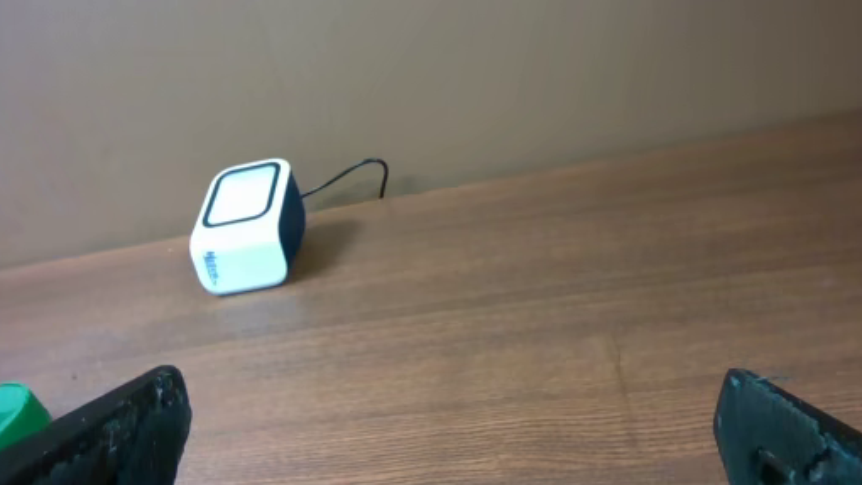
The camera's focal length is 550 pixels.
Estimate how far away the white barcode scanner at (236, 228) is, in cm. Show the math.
Actual size ~ 11.4 cm
Opposite edges: (191, 238), (305, 215)
Size in pixels = sqrt((305 - 191)**2 + (238 - 215)**2) = 116 px
Depth = focal length * actual size / size in pixels = 550 * 11.4 / 116 = 54.1 cm
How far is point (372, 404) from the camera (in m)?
0.355
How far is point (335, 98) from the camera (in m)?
0.623
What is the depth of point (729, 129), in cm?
61.8
